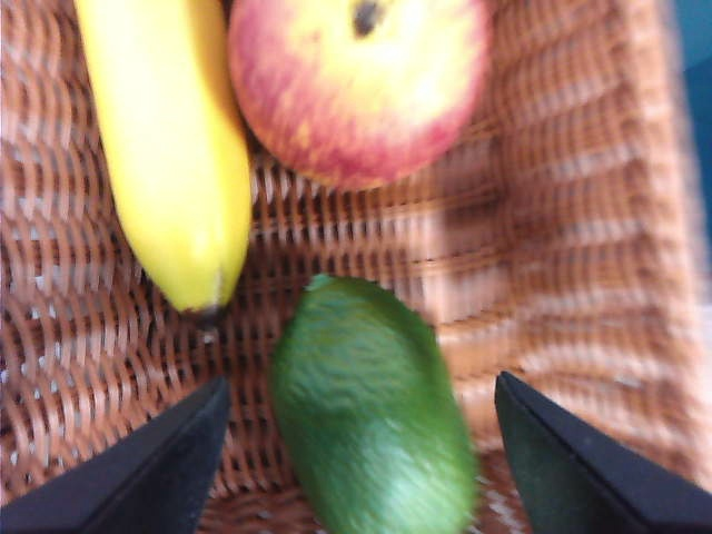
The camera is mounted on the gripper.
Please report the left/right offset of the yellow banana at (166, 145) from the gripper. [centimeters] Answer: left by 5.5 cm
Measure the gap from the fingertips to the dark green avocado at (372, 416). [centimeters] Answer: 1.1 cm
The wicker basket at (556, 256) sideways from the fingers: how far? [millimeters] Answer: right by 62 mm
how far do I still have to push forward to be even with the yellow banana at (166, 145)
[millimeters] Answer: 36 mm
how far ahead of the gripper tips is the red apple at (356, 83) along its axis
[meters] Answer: 0.021 m
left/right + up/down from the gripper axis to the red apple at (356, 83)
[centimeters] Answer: left by 0.3 cm and up by 7.0 cm
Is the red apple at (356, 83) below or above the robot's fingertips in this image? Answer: above
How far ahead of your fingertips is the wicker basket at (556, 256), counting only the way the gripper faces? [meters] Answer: 0.052 m
